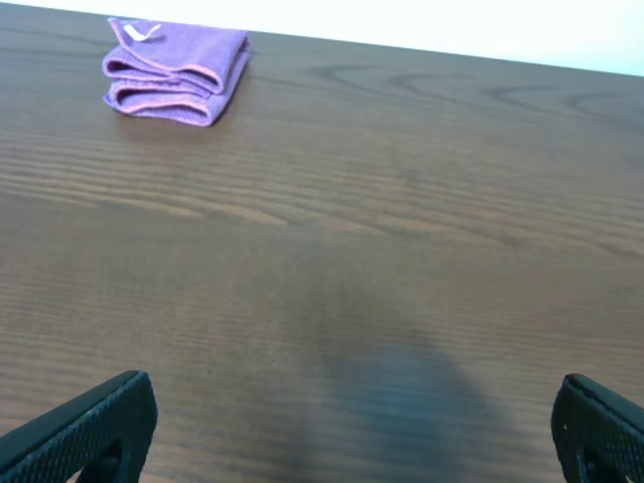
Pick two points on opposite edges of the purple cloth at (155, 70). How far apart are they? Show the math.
Physical size ≈ 11.8 cm
Edges: (102, 64), (238, 80)
Size in pixels = √((238 - 102)² + (80 - 64)²) = 137 px
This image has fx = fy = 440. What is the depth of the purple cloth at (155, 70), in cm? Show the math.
Depth = focal length · physical size / size in pixels = 440 · 11.8 / 137 = 37.9 cm
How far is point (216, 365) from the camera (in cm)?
23.8
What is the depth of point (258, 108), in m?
0.428
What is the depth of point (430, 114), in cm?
45.2
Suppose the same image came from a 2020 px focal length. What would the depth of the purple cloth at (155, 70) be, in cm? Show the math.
Depth = focal length · physical size / size in pixels = 2020 · 11.8 / 137 = 174.0 cm
